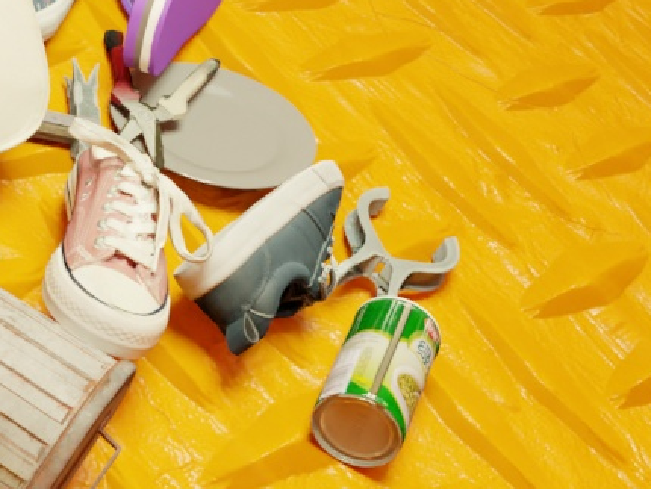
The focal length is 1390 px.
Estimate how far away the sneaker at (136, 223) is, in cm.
94.8
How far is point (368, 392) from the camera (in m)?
0.973
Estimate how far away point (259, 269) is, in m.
1.001
